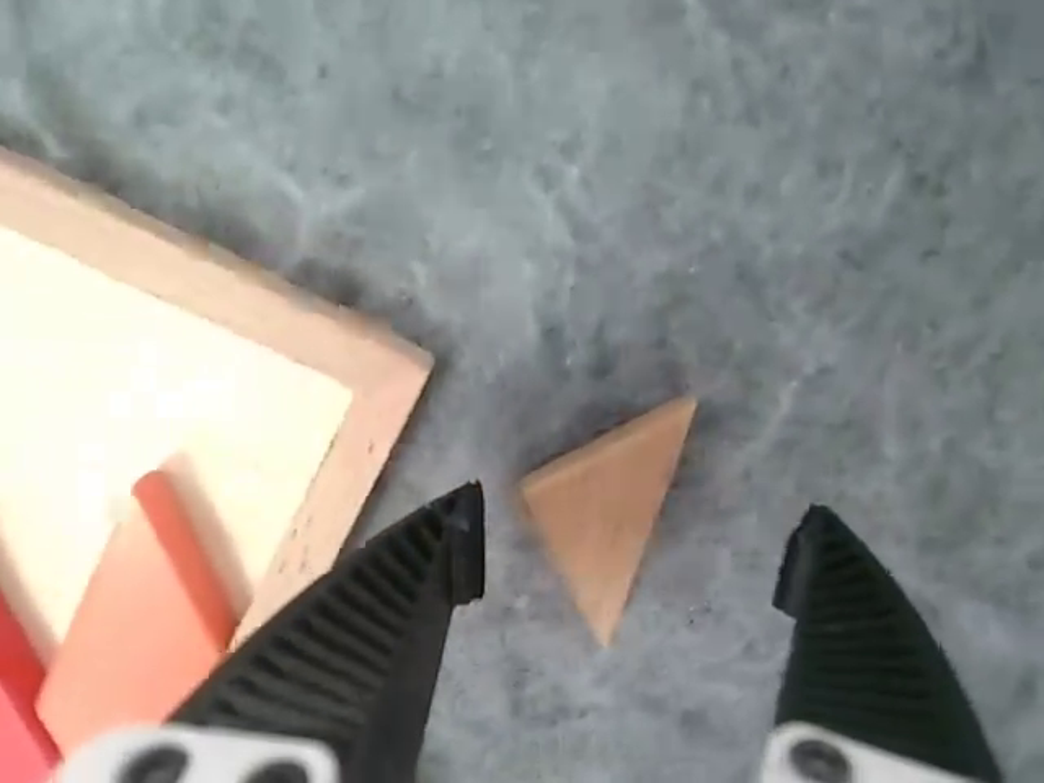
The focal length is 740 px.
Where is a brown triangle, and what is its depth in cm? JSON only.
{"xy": [592, 501], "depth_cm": 12.8}
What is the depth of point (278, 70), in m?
0.12
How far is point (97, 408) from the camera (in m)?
0.13
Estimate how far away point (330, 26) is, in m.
0.12
